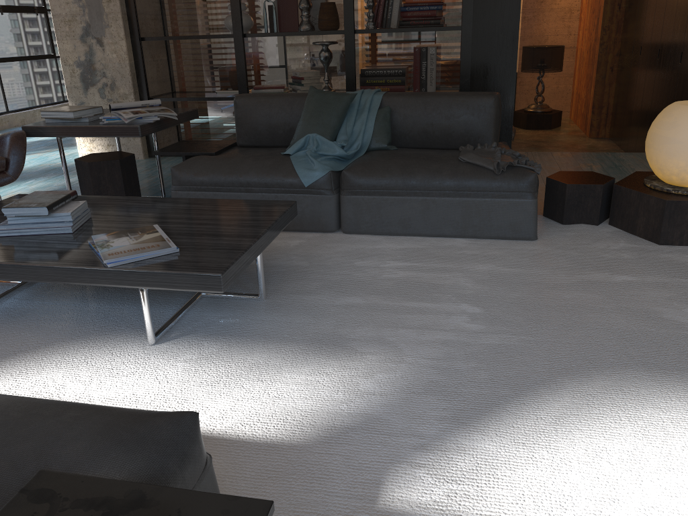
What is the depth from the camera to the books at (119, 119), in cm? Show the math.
Opposite edges: (101, 119), (159, 119)
Physical size parallel to the image plane ≈ 36.1 cm
Size in the image = 159 − 101 = 58 px
Focal length ≈ 600 px
Distance from the camera = focal length × physical size / size in the image = 600 × 36.1 / 58 = 373.4 cm
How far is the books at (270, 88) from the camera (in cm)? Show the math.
Opposite edges: (251, 89), (285, 88)
Physical size parallel to the image plane ≈ 31.1 cm
Size in the image = √((285 − 251)² + (89 − 88)²) = 34 px
Distance from the camera = focal length × physical size / size in the image = 600 × 31.1 / 34 = 548.8 cm
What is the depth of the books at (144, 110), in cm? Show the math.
Opposite edges: (102, 118), (177, 114)
Physical size parallel to the image plane ≈ 45.9 cm
Size in the image = √((177 − 102)² + (118 − 114)²) = 75 px
Distance from the camera = focal length × physical size / size in the image = 600 × 45.9 / 75 = 367.2 cm
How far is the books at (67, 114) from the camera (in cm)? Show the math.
Opposite edges: (40, 113), (103, 113)
Physical size parallel to the image plane ≈ 39.8 cm
Size in the image = 103 − 40 = 63 px
Distance from the camera = focal length × physical size / size in the image = 600 × 39.8 / 63 = 379.0 cm
